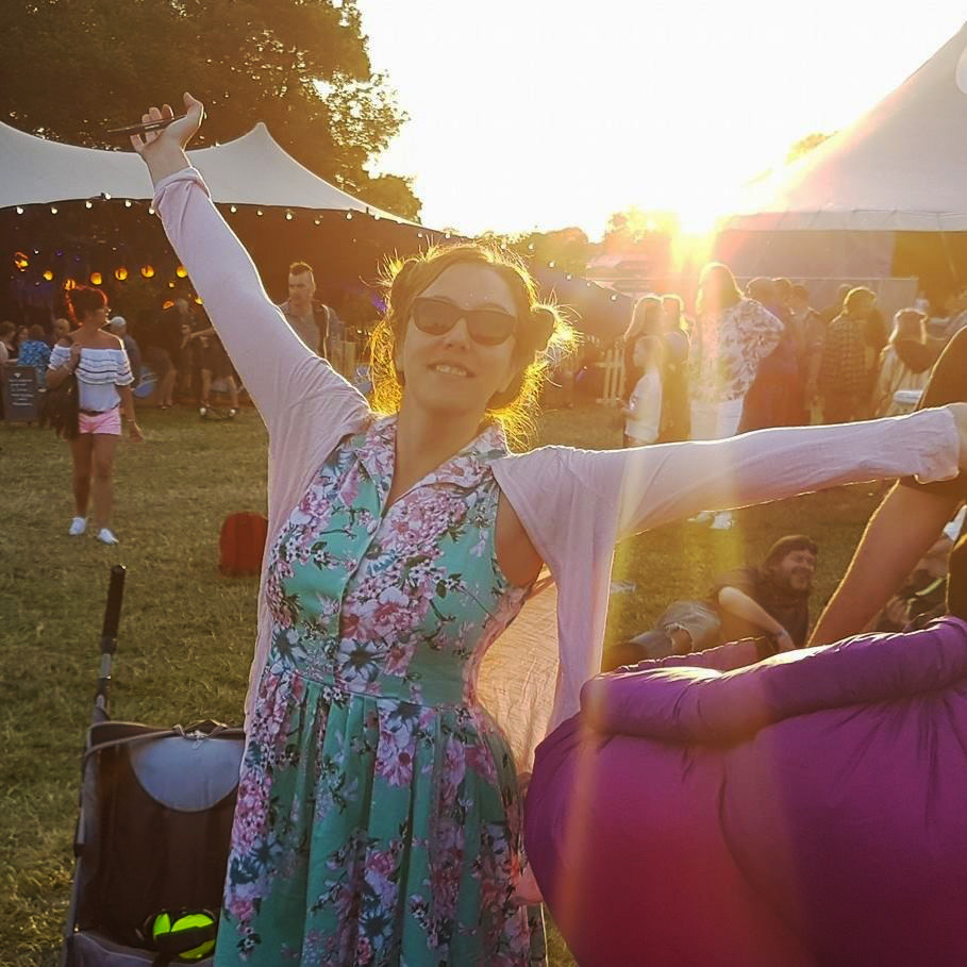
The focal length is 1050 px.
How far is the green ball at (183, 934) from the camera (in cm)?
272.9
